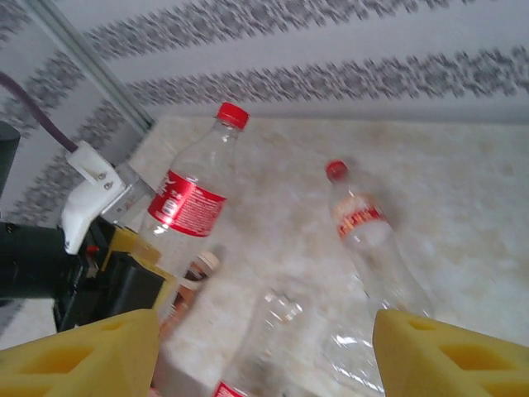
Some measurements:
The TCP must translate sideways to align with the held bottle, by 6.7 cm left.
The approach-axis offset between the TCP and the held bottle is 19.4 cm.
